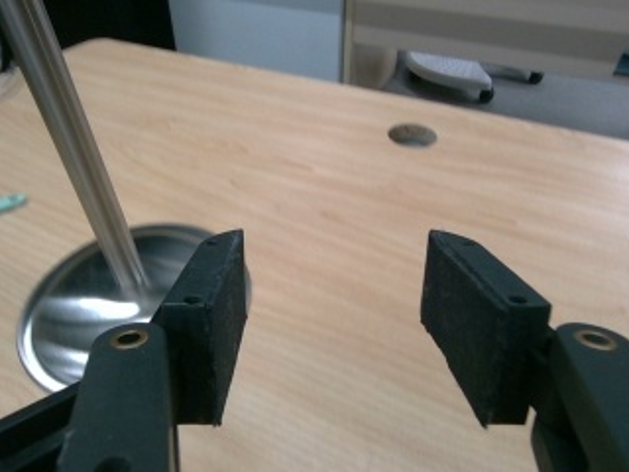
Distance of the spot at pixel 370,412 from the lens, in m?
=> That's 0.224 m.
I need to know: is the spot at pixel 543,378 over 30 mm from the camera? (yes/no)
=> yes
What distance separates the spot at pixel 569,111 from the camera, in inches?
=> Its depth is about 66.6 in.
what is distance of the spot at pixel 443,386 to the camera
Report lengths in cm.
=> I'd say 23.5 cm.
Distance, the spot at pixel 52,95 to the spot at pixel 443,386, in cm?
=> Roughly 24.1 cm.
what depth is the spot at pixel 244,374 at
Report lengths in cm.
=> The spot at pixel 244,374 sits about 23.9 cm away.
